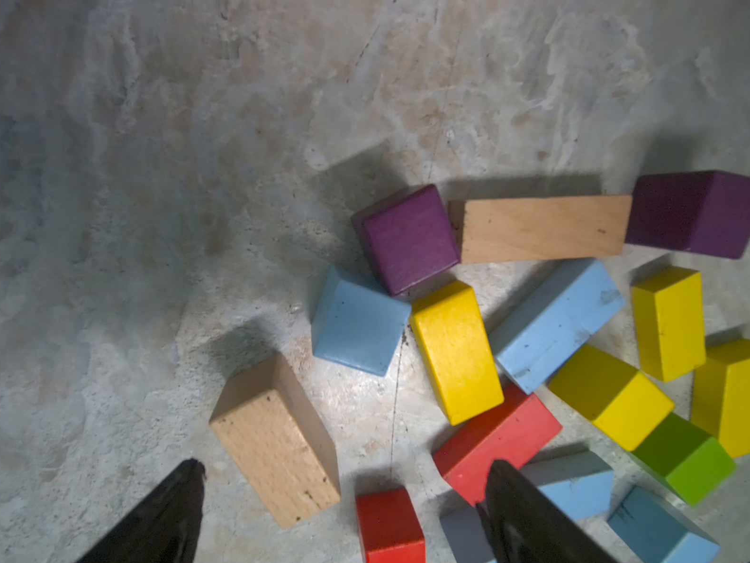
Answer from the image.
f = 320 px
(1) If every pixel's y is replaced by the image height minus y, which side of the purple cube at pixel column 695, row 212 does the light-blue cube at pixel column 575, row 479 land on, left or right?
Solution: left
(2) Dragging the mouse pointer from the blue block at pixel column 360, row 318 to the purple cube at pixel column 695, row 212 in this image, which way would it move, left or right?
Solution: right
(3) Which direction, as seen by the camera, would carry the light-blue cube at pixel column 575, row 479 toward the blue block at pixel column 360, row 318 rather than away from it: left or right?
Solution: left
